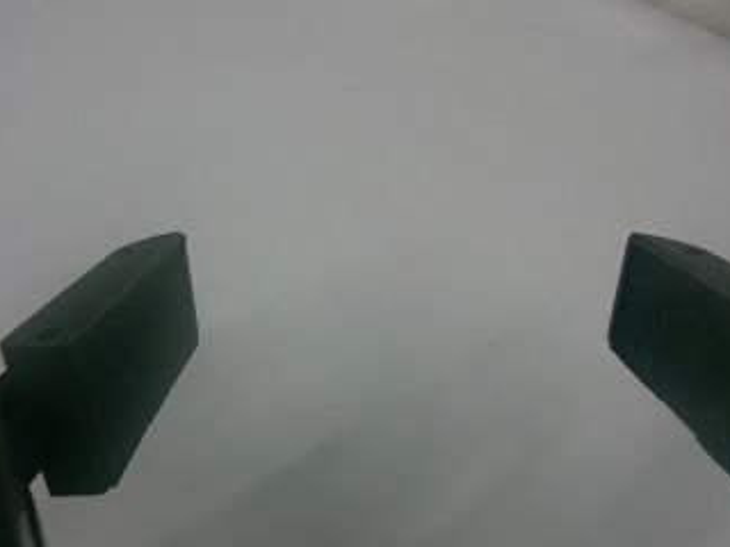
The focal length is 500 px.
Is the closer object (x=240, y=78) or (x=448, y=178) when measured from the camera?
(x=448, y=178)

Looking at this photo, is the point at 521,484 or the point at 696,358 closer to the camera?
the point at 696,358

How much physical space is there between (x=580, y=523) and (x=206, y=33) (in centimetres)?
30.0

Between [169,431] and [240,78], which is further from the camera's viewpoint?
[240,78]

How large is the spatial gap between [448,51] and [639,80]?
113 millimetres

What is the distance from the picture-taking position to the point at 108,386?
0.07 meters

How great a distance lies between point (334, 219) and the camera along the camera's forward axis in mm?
188

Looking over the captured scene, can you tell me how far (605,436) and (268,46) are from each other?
0.26 meters

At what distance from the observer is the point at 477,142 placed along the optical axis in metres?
0.23

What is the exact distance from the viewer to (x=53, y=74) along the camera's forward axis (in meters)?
0.25

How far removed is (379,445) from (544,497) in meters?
0.04

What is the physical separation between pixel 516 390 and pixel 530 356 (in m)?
0.01

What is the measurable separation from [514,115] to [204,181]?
154 mm

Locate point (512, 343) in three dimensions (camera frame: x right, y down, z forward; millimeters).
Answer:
(46, 22, 155)

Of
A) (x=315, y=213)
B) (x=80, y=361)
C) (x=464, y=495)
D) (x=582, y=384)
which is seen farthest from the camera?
(x=315, y=213)

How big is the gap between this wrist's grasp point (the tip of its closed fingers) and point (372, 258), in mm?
68

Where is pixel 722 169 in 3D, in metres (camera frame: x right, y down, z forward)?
(0.168, -0.049, 0.229)

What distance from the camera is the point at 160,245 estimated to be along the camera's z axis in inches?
3.60

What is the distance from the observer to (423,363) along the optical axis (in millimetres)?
148

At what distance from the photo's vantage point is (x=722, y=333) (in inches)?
2.85

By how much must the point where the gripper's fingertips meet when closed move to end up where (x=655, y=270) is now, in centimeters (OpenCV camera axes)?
(4.4, 0.4, -2.4)

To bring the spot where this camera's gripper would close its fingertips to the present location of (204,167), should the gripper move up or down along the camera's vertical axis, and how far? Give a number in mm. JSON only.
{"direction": "up", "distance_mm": 39}

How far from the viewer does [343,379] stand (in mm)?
143

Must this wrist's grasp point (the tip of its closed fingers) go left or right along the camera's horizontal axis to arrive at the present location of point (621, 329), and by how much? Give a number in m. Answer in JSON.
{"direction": "right", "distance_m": 0.043}

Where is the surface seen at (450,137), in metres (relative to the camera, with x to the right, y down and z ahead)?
(0.040, -0.063, 0.230)

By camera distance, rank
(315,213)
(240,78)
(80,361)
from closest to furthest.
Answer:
1. (80,361)
2. (315,213)
3. (240,78)

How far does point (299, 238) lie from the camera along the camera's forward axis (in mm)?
180
